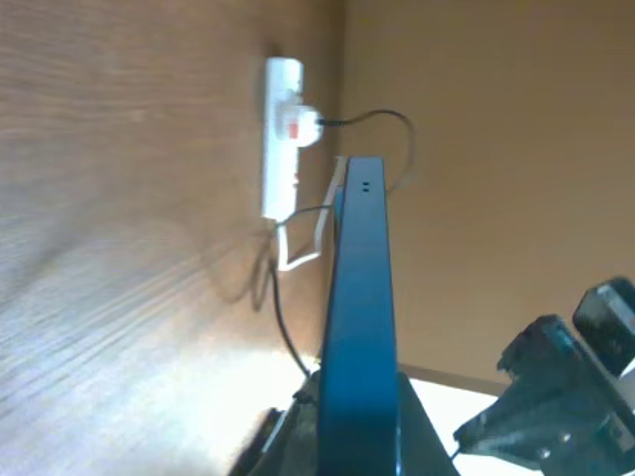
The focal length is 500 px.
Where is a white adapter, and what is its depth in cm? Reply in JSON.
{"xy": [293, 120], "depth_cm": 60.8}
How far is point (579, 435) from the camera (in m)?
0.282
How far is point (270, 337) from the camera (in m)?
0.743
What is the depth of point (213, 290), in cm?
53.5
